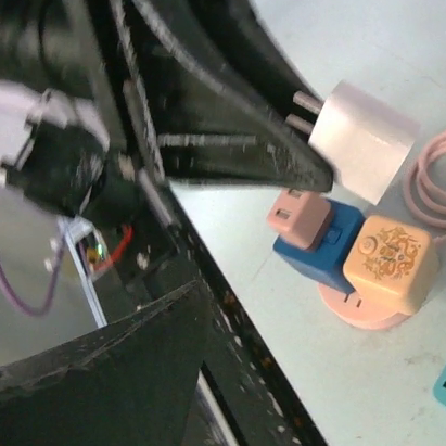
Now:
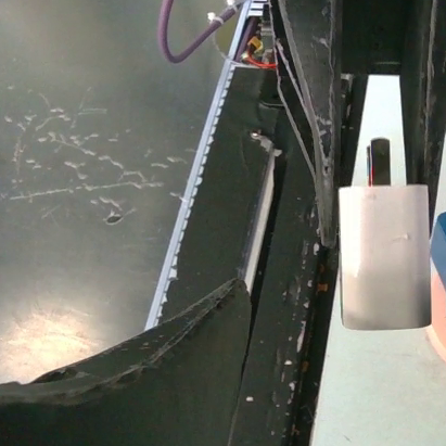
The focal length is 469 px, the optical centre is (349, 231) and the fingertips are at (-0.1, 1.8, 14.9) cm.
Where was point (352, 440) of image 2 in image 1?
[362, 435]
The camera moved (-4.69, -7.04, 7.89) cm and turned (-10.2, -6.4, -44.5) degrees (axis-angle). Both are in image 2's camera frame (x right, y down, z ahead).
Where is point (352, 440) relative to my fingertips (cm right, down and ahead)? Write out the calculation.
In image 1: (362, 435)
Lens distortion: small
Corrected for the turn = (362, 435) rotated by (10.2, 6.4, 44.5) degrees = (299, 321)
Disparity in y = 321 − 440 = -119 px
Pixels from centre = 321 − 231 = 90 px
Depth = (focal length × move down − pixels from centre × move ahead) / disparity = (469 × (-7.04) − 90 × 7.89) / (-119) = (-3301.76 − 710.1) / (-119) = -4011.86 / (-119) = 33.7 cm
Right of the camera = (x − centre x) × depth / focal length = (352 − 349) × 33.7 / 469 = 0.2 cm
Down from the camera = (y − centre y) × depth / focal length = (440 − 231) × 33.7 / 469 = 15.0 cm
Offset = (right, down, depth) − fingertips = (0.2, 15.0, 33.7) − (-0.1, 1.8, 14.9) = (0.3, 13.2, 18.8) cm
Between the fingers? no
